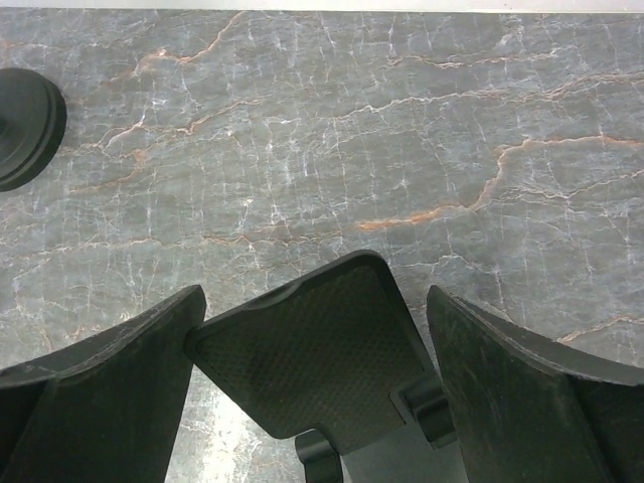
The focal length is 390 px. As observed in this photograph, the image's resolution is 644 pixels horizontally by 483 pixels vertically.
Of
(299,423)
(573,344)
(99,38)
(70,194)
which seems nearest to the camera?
(299,423)

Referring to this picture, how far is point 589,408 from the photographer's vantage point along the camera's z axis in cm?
6.3

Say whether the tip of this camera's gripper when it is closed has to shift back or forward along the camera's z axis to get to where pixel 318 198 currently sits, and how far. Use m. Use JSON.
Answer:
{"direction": "forward", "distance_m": 0.121}

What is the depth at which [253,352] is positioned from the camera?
12.9cm

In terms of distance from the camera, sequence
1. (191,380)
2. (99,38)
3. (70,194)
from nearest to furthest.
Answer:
(191,380) < (70,194) < (99,38)

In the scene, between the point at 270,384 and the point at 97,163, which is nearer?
the point at 270,384

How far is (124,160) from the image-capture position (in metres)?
0.313

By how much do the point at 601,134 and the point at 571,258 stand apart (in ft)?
0.265

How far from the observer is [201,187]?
11.49 inches

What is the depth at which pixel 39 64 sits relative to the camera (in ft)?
1.173

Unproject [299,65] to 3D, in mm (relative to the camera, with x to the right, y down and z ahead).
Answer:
(-16, -134, 297)

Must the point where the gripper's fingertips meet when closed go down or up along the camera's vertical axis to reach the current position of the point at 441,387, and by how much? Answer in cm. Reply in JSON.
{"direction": "down", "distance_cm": 3.4}

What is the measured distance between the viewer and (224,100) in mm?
305

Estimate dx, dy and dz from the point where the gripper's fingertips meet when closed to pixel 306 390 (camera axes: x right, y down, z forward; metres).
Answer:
(-0.003, 0.032, -0.008)

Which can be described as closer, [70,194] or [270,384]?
[270,384]

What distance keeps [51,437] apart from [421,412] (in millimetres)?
122

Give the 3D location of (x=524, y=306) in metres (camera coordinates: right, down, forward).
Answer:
(0.119, 0.037, 0.228)

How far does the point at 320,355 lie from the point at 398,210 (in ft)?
0.480

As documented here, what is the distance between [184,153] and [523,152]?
240 mm

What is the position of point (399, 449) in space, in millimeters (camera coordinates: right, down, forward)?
(45, 116, 219)

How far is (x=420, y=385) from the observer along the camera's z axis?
5.75 inches

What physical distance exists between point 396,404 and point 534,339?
2.82 inches

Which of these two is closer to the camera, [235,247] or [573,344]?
[573,344]

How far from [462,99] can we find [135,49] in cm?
27.5

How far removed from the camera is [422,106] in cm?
26.8

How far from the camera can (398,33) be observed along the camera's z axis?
0.284 meters

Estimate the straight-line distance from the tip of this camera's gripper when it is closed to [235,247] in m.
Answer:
0.140
